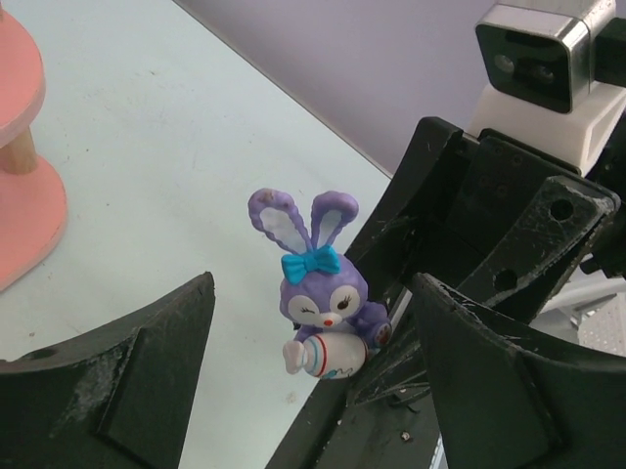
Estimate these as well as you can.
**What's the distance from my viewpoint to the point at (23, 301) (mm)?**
The point at (23, 301) sits about 357 millimetres away.

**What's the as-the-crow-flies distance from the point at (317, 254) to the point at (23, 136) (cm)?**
Somewhere around 36 centimetres.

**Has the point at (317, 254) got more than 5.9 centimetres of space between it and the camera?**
yes

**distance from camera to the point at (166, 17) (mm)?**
The camera is 661 millimetres from the point at (166, 17).

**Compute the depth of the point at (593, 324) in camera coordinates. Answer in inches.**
I'd estimate 24 inches.

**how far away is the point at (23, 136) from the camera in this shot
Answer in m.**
It's 0.35 metres away.

